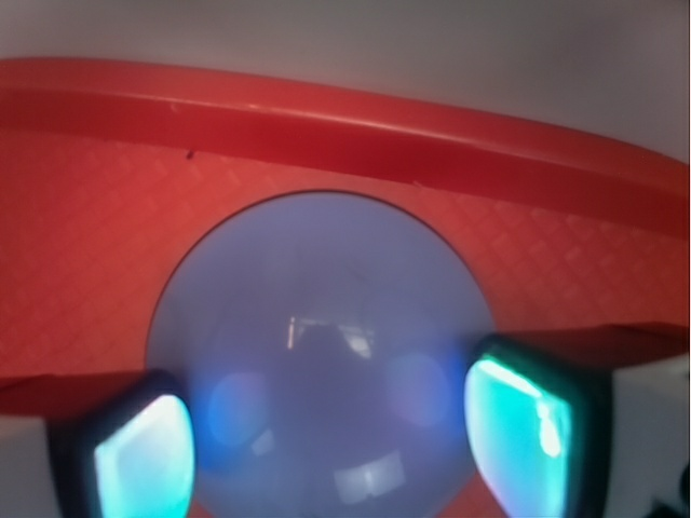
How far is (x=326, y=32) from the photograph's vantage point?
0.084m

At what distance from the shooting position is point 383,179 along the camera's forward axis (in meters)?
0.106

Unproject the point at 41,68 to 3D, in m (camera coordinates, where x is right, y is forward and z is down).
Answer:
(-0.082, 0.092, -0.056)

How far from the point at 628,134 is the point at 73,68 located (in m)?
0.156

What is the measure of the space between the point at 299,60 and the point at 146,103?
43 mm

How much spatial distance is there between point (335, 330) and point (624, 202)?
94mm

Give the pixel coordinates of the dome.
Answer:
[323,336]

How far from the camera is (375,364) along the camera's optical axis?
0.078 meters

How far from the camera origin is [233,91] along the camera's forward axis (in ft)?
0.303

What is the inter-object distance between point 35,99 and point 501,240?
0.470ft

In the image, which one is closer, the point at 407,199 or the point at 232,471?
the point at 232,471

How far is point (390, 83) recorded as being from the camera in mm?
91

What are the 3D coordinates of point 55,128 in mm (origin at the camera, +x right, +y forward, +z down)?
(-84, 102, -42)

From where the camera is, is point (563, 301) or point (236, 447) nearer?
point (236, 447)

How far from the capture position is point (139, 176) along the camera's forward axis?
10.3cm

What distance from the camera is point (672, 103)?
3.17 inches

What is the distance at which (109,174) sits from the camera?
10.3 cm
